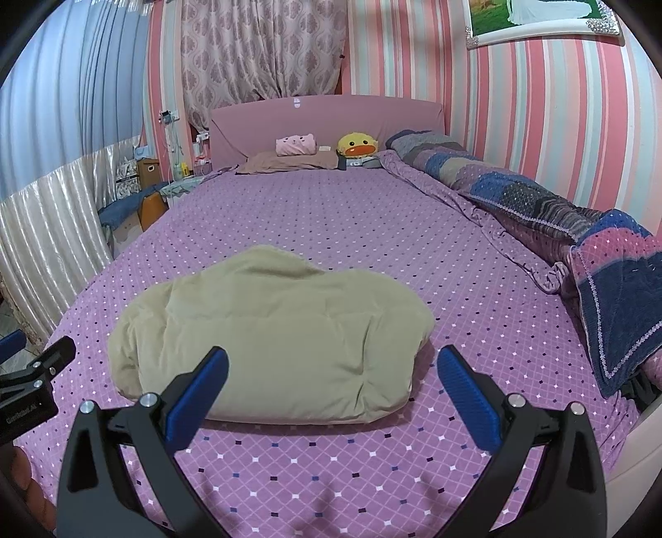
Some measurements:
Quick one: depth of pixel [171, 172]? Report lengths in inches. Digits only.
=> 77
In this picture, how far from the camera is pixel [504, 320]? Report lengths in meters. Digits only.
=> 0.46
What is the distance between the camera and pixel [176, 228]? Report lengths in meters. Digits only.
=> 0.90
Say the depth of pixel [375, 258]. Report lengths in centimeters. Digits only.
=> 67
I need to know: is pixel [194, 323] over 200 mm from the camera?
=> yes
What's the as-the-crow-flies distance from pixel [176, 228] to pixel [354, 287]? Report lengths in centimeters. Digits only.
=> 86
